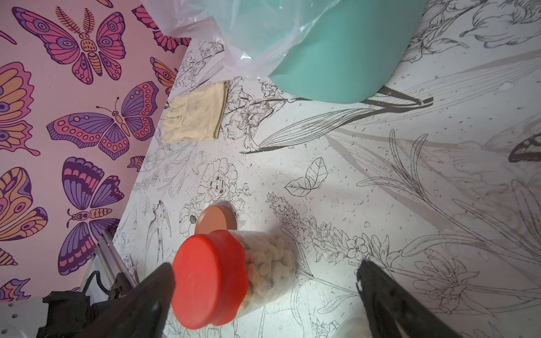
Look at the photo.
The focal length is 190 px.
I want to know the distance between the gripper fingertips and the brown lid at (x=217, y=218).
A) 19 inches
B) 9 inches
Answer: B
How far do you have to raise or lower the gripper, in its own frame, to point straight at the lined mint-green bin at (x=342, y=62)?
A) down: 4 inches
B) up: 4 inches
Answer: B
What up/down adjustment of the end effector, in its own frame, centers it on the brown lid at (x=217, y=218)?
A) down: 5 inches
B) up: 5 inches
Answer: A
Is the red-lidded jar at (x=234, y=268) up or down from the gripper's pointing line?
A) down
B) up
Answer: A
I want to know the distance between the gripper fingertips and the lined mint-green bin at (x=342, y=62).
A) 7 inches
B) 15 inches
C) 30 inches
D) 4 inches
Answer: A
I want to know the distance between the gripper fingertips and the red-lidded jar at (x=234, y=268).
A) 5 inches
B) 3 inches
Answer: B
